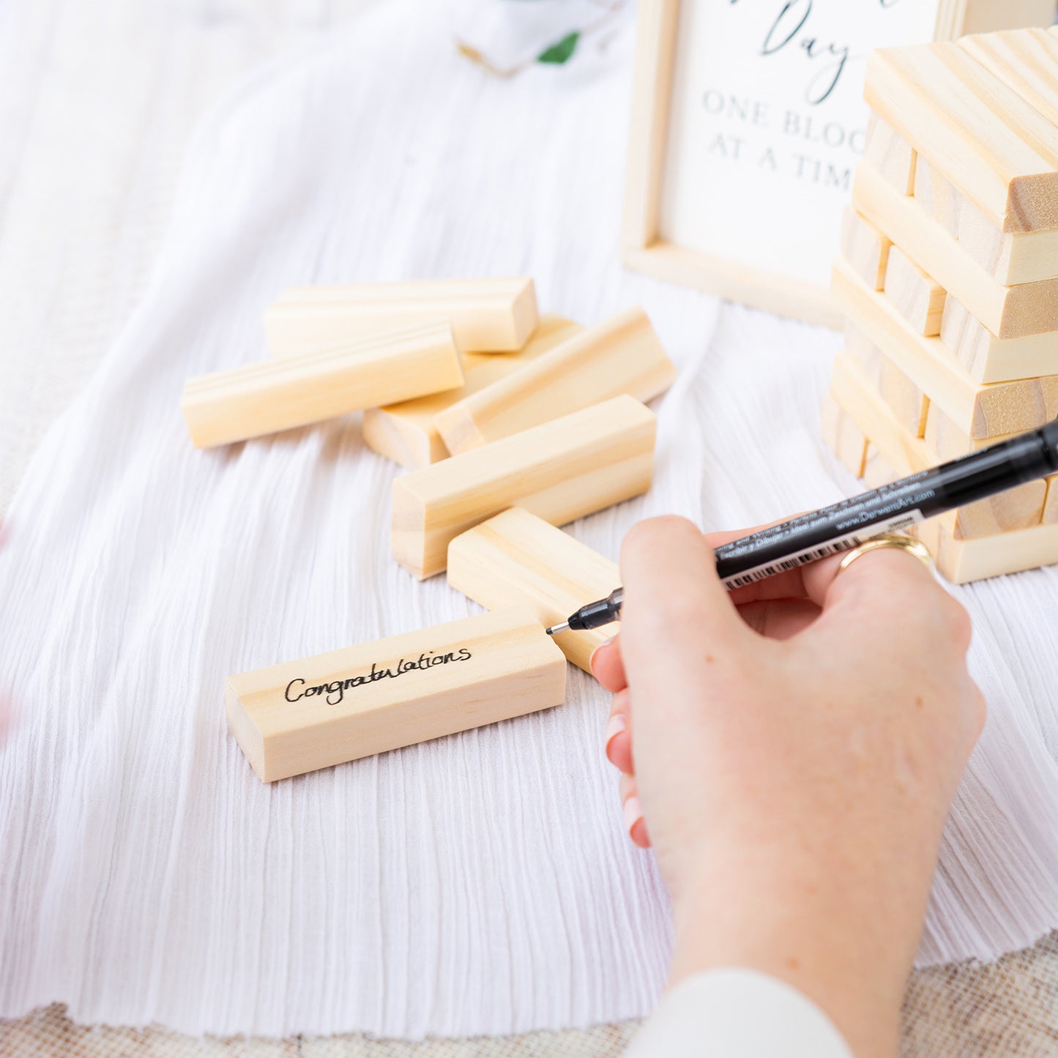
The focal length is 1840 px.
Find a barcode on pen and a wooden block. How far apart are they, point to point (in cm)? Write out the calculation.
Barcode on pen: at (819, 551), depth ≈ 36.8 cm
Wooden block: at (394, 692), depth ≈ 39.2 cm
Offset across the image ≈ 9.2 cm
Depth offset = 39.2 - 36.8 = 2.4 cm
Total distance = √(offset across the image² + depth offset²) = √(9.2² + 2.4²) = 9.5 cm
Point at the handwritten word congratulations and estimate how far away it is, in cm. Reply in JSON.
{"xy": [370, 676], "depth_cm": 39.6}
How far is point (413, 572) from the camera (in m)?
0.448
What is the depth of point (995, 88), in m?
0.409
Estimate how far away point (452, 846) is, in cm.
37.7
